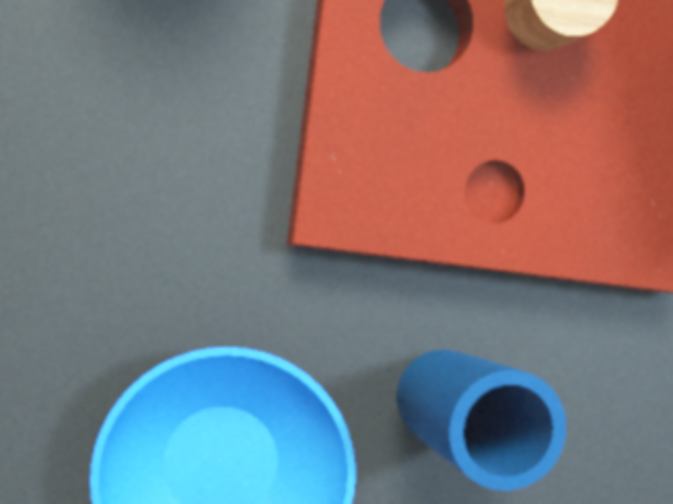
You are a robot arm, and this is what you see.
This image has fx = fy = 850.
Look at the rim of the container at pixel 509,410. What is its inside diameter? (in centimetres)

2.6 centimetres

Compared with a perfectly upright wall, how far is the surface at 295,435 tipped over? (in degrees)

52 deg

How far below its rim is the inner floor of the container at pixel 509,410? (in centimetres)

5.3 centimetres

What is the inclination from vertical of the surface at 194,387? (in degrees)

51 deg

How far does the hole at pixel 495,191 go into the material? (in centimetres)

0.6 centimetres

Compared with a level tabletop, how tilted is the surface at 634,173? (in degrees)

0 deg

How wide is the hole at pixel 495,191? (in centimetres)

2.0 centimetres

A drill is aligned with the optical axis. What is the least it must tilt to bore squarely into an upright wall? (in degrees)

78 deg

